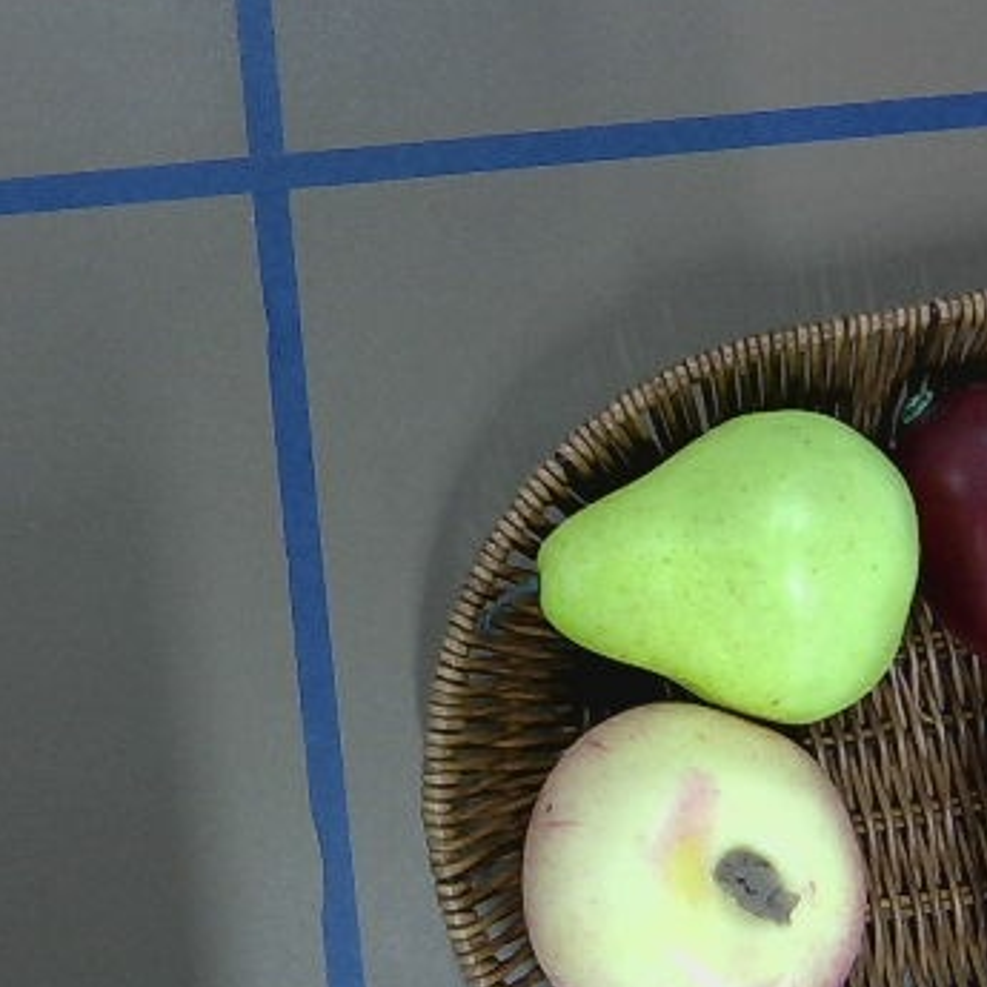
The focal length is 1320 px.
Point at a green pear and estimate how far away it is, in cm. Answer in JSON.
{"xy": [750, 570], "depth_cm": 30.6}
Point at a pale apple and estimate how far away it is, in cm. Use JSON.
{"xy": [693, 853], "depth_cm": 29.6}
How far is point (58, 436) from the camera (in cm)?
36.7
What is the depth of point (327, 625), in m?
0.369
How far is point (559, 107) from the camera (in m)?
0.376
